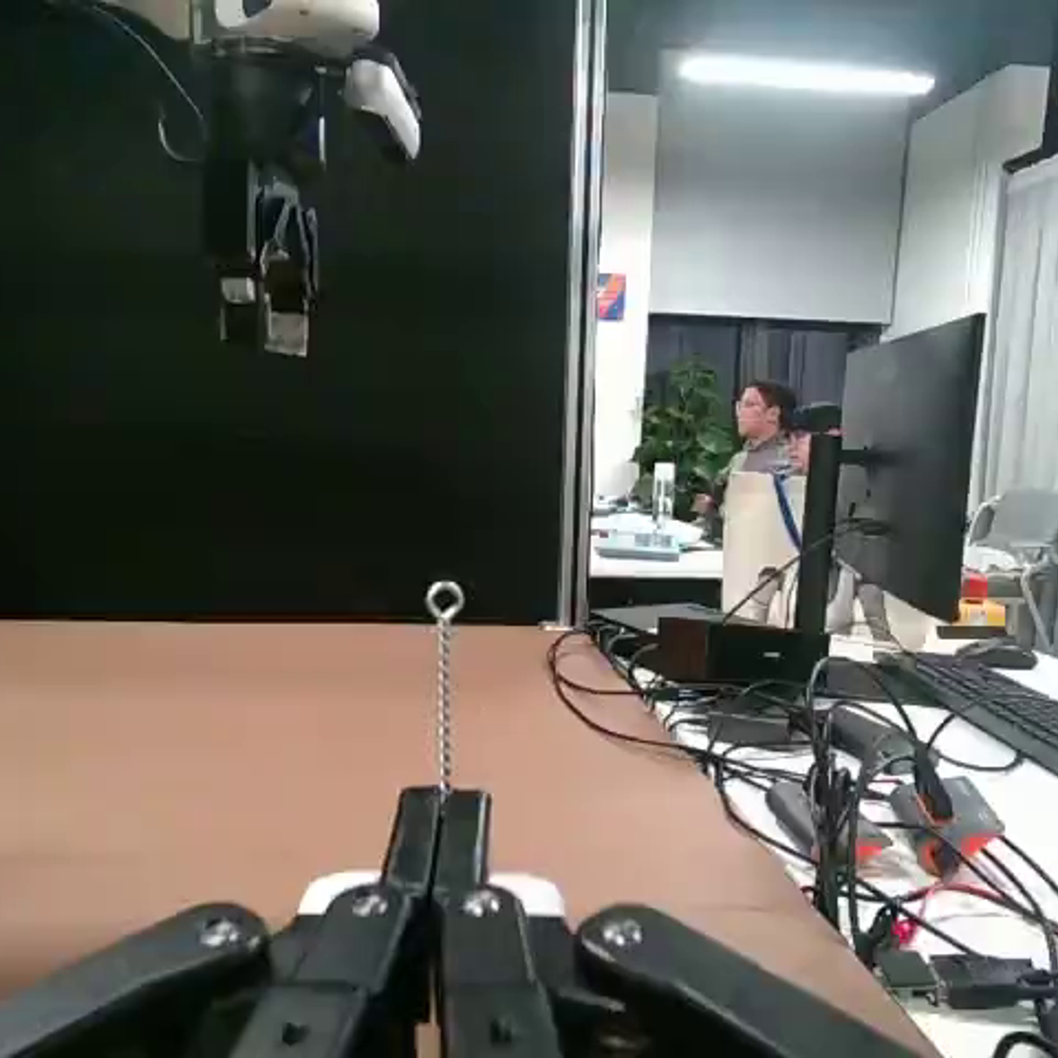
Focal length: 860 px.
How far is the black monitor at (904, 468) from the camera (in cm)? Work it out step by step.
Actual size: about 30.9 cm
Edges: (893, 593), (916, 334)
Size in the image = sqrt((916 - 893)^2 + (593 - 334)^2) = 260 px
Depth = focal length * actual size / size in the image = 860 * 30.9 / 260 = 102.2 cm
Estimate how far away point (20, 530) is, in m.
1.295
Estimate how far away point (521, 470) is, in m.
1.339
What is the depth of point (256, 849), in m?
0.631
